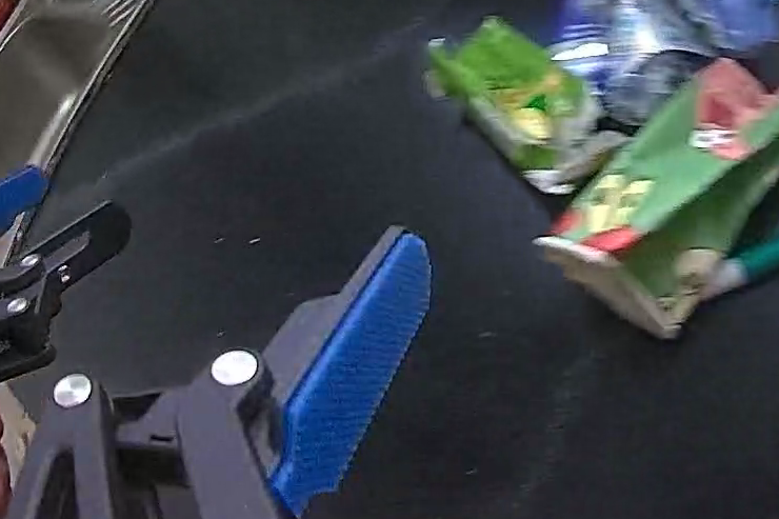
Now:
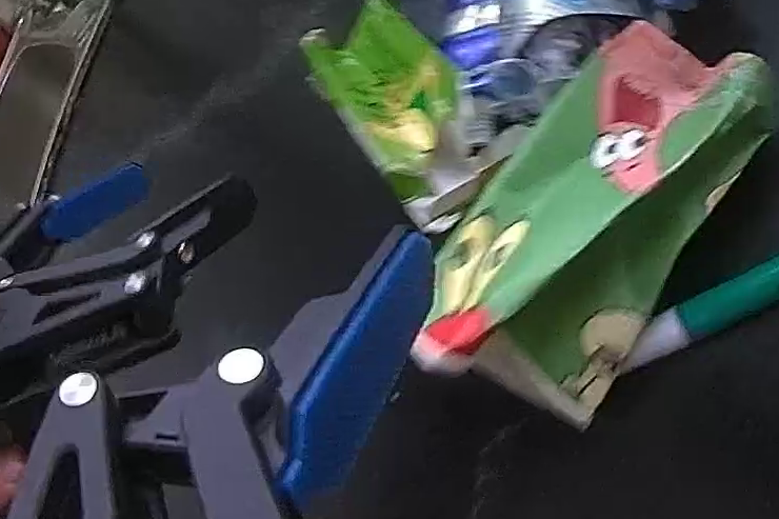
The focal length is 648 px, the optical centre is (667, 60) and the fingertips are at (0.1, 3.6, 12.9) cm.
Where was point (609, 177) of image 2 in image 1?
[711, 153]
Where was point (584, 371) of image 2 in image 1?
[674, 293]
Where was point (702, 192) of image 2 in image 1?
[761, 176]
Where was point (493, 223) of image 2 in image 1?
[624, 178]
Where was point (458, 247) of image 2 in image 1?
[596, 194]
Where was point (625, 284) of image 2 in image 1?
[709, 233]
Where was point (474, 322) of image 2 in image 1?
[625, 235]
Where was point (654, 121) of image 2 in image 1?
[732, 125]
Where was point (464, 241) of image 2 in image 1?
[601, 190]
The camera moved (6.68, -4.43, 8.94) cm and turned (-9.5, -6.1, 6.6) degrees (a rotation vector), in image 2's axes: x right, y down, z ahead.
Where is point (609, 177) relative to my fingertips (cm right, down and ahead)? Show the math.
In image 1: (711, 153)
Lens distortion: small
Without the rotation = (711, 153) rotated by (9.5, 6.1, -6.6) degrees = (785, 36)
Shift in x = 785 - 609 = 176 px
Pixels from centre = 785 - 667 = 118 px
Depth = (focal length * move right - pixels from centre * move ahead) / shift = (648 * 6.68 - 118 * 8.94) / 176 = (4328.64 - 1054.92) / 176 = 3273.72 / 176 = 18.6 cm
Right of the camera = (x - centre x) * depth / focal length = (609 - 667) * 18.6 / 648 = -1.7 cm
Down from the camera = (y - centre y) * depth / focal length = (177 - 60) * 18.6 / 648 = 3.4 cm
Offset = (right, down, depth) - fingertips = (-1.7, 3.4, 18.6) - (0.1, 3.6, 12.9) = (-1.8, -0.2, 5.7) cm
Between the fingers? no
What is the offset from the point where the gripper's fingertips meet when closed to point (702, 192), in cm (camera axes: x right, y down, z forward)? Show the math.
In image 1: (761, 176)
Lens distortion: small
Without the rotation = (761, 176) rotated by (9.5, 6.1, -6.6) degrees = (838, 53)
Shift in y = 53 - 192 = -139 px
Pixels from centre = 53 - 60 = -7 px
Depth = (focal length * move down - pixels from centre * move ahead) / shift = (648 * (-4.43) - (-7) * 8.94) / (-139) = (-2870.64 - (-62.58)) / (-139) = -2808.06 / (-139) = 20.2 cm
Right of the camera = (x - centre x) * depth / focal length = (702 - 667) * 20.2 / 648 = 1.1 cm
Down from the camera = (y - centre y) * depth / focal length = (192 - 60) * 20.2 / 648 = 4.1 cm
Offset = (right, down, depth) - fingertips = (1.1, 4.1, 20.2) - (0.1, 3.6, 12.9) = (1.0, 0.5, 7.3) cm
Between the fingers? no
